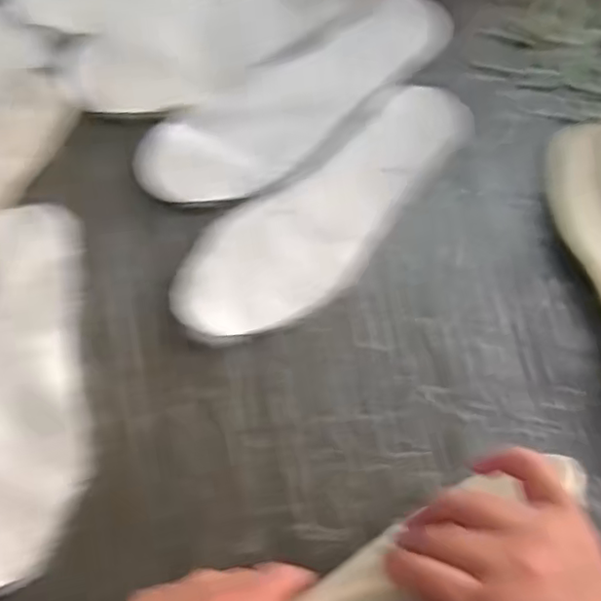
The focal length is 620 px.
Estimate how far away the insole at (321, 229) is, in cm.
46.6
